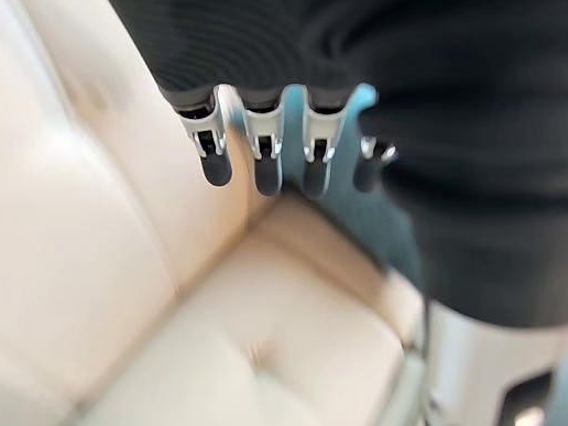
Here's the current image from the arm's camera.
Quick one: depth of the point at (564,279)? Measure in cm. 6
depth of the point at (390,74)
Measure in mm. 60
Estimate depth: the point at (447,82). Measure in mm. 53
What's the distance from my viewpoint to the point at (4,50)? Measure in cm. 30
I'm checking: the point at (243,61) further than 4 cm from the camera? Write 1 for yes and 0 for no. 1
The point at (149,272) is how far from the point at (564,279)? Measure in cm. 51
